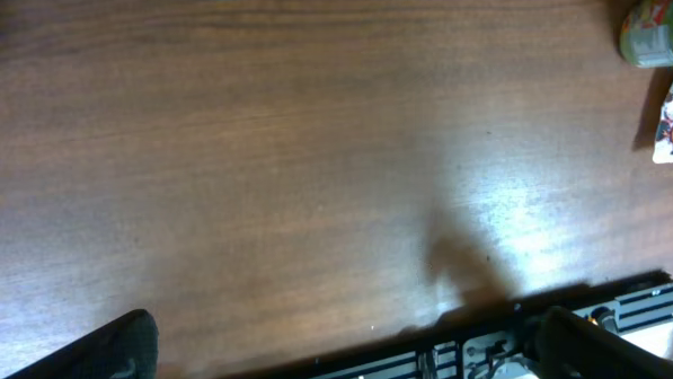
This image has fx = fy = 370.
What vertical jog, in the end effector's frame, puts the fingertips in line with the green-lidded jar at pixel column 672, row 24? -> Up by 7.1 cm.
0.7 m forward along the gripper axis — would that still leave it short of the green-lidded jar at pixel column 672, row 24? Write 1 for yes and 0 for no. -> 0
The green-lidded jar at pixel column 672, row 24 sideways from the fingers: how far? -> Right by 26.4 cm.
